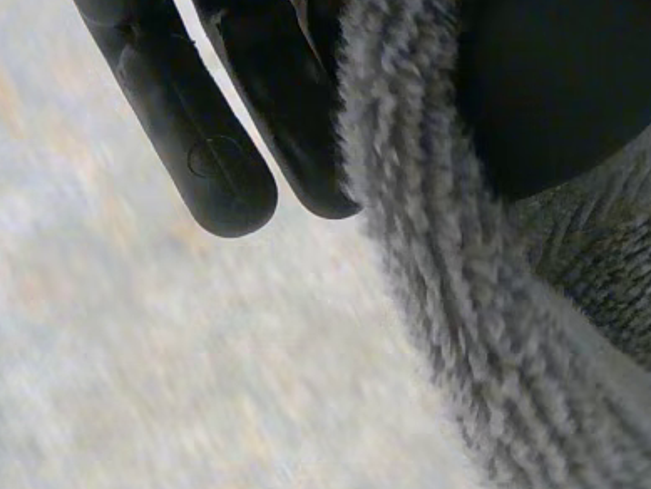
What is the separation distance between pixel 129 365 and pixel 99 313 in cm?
5.5

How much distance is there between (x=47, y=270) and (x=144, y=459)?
0.638ft

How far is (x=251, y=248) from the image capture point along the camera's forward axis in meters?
0.643

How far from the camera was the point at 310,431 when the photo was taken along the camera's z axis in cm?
64.3

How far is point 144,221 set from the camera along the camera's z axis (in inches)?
25.09

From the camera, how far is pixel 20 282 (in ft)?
2.067

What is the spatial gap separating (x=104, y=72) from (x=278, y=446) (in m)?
0.386

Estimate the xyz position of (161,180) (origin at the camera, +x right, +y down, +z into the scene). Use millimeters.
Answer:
(-151, -61, 639)

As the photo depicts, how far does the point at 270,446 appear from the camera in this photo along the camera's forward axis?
64.0 cm

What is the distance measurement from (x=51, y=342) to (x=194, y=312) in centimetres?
12.8

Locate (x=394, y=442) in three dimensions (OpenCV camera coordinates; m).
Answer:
(0.068, 0.194, 0.646)

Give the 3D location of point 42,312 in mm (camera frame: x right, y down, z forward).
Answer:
(-253, 61, 630)

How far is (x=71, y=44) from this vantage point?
24.96 inches

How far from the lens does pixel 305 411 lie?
64.3 cm

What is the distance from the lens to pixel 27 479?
0.627 metres

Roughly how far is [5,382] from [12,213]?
15.1cm

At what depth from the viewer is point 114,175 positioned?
25.03 inches

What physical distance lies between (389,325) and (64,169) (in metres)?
0.336
